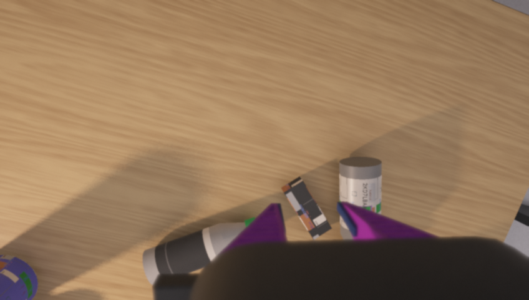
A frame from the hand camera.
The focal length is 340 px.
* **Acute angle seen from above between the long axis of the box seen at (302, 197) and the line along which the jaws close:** 60 deg
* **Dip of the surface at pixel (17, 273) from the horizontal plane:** 90 deg
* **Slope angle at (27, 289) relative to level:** 90 deg
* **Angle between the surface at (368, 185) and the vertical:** 90 deg
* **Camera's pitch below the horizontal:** 76 deg
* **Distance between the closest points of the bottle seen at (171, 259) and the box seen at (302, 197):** 0.05 metres
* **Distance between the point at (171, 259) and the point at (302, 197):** 0.17 metres
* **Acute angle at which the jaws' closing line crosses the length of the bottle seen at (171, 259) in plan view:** 17 deg
